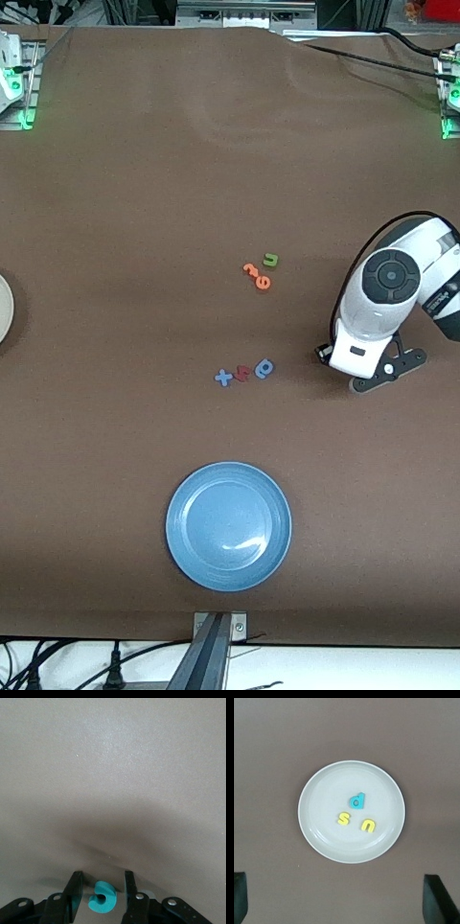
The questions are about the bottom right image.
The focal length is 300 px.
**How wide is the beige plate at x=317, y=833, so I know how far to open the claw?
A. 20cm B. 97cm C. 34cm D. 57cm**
A

